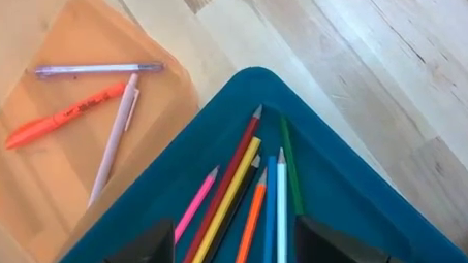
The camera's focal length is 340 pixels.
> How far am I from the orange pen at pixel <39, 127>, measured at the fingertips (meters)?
0.277 meters
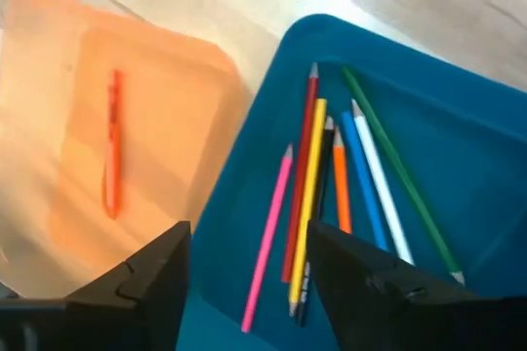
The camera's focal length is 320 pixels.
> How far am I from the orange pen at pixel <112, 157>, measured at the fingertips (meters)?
0.222 meters
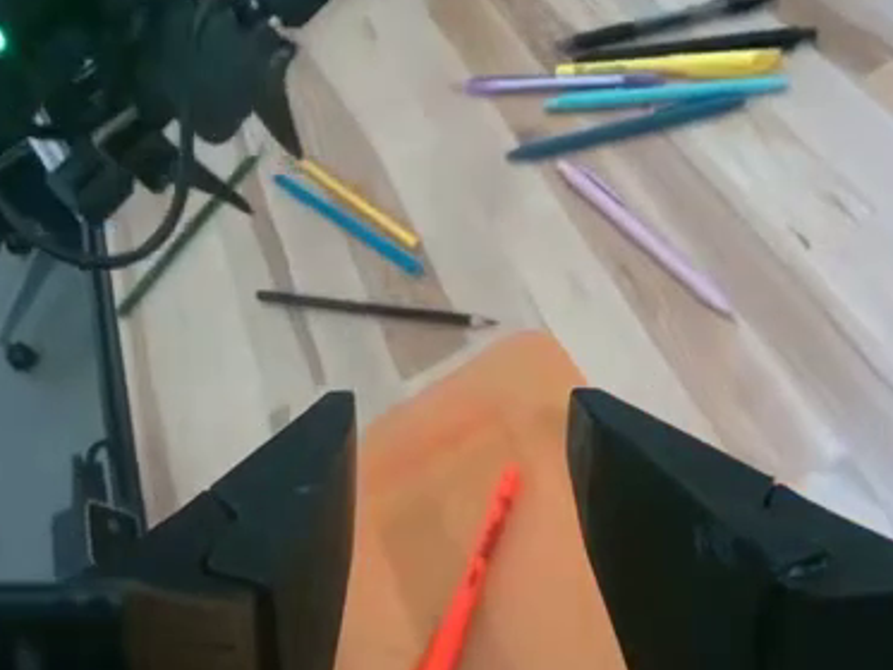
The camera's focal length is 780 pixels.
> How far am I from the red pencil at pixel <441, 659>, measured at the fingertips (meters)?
0.300 meters
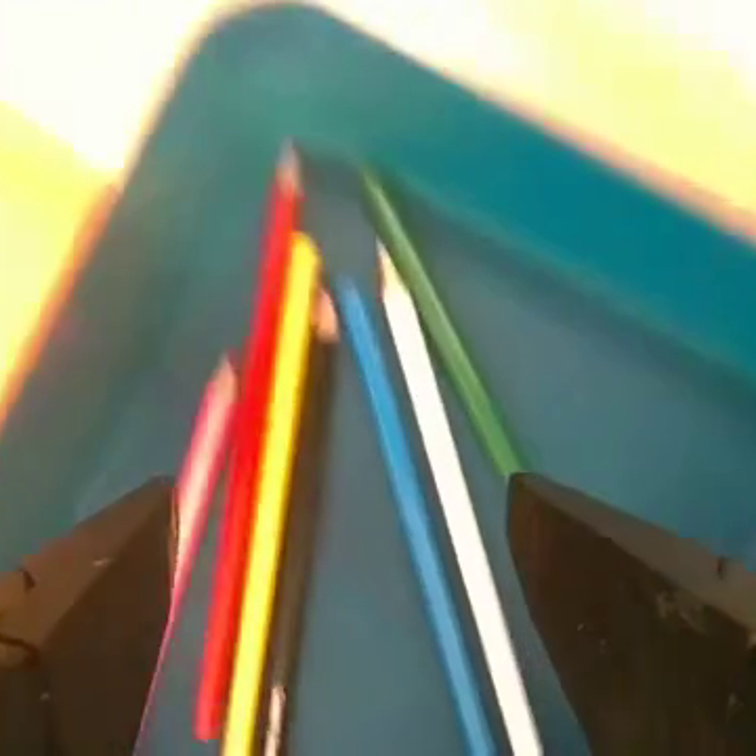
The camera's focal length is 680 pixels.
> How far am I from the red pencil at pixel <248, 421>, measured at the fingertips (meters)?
0.088 meters
